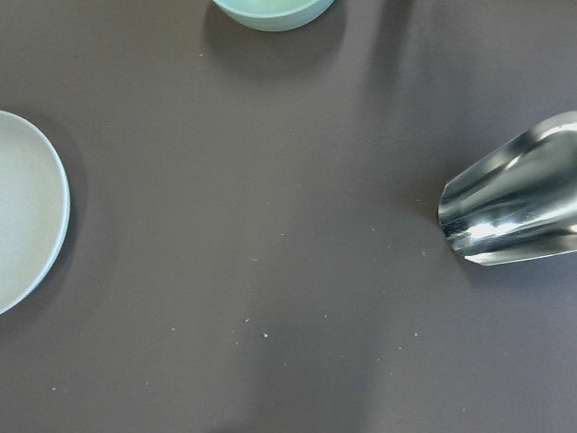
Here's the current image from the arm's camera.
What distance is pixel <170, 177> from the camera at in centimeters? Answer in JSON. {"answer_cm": 39.6}
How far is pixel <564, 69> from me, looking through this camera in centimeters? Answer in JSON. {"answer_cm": 35.2}
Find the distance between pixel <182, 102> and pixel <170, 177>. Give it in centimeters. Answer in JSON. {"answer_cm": 7.2}
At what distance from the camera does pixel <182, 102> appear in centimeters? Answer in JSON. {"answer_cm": 40.8}
